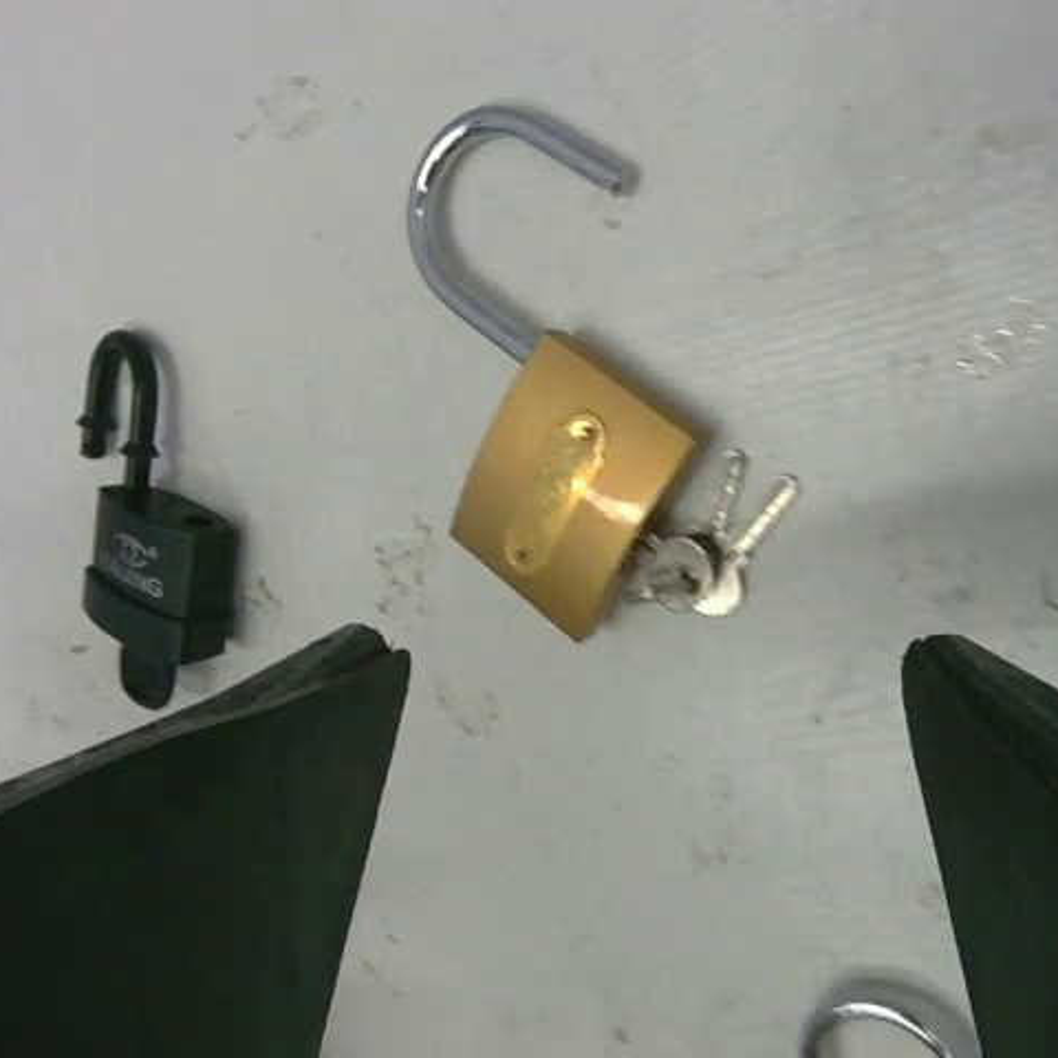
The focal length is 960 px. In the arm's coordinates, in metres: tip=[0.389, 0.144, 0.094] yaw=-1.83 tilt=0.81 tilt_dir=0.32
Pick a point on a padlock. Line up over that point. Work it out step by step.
Padlock: pixel (164, 549)
Where the gripper would land: (847, 528)
Gap right in the image ≈ -0.225 m
Gap up in the image ≈ -0.028 m
Image right, in the arm's axes = (cos(yaw), sin(yaw)) = (cos(-1.83), sin(-1.83)) = (-0.256, -0.967)
Image up, in the arm's axes = (-sin(yaw), cos(yaw)) = (0.967, -0.256)
Move = gap right × image right + gap up × image up = -0.225 × (-0.256, -0.967) + (-0.028) × (0.967, -0.256) = (0.031, 0.225) m
New position = tip + move = (0.389, 0.144) + (0.031, 0.225) = (0.420, 0.369) m
Distance to move = √(0.031² + 0.225²) = 0.227 m
Lined up before the move (within 0.02 m)? 0.227 ≥ 0.02, so no
